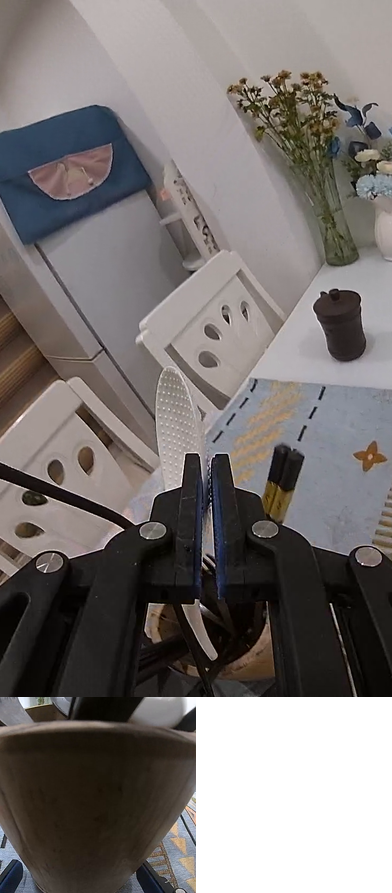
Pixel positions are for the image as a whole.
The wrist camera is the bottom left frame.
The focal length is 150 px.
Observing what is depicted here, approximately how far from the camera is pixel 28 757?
29mm

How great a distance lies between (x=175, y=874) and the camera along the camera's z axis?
0.11 meters

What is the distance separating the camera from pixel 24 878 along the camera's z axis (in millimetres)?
93

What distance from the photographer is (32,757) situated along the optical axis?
0.03m

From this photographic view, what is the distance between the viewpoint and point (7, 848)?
10.3 cm

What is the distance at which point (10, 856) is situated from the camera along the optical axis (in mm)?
98

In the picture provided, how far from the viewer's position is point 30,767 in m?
0.03

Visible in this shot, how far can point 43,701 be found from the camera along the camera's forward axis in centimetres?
65.8
